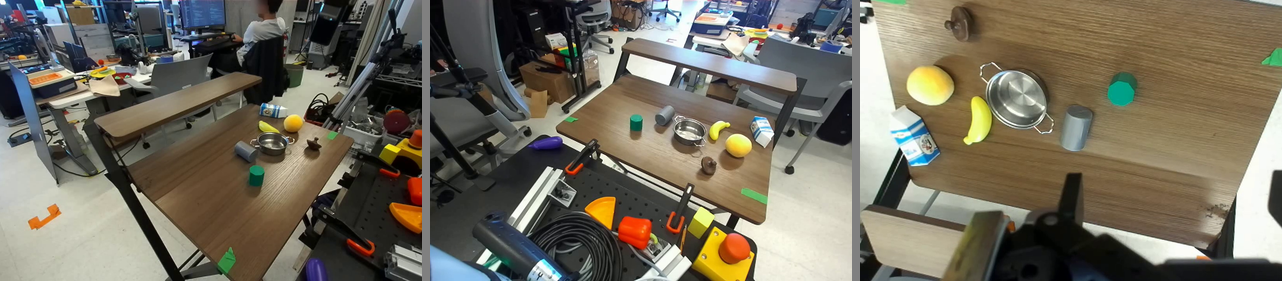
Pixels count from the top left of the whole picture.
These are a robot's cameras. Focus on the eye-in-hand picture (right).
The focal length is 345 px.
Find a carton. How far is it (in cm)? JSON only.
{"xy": [915, 137], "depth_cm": 61.0}
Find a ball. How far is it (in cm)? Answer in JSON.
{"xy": [930, 85], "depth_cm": 54.3}
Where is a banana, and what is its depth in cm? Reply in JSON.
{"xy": [979, 120], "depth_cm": 58.0}
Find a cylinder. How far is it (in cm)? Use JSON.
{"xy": [1075, 128], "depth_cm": 52.6}
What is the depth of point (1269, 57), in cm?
47.4
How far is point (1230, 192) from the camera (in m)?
0.60
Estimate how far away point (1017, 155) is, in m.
0.64
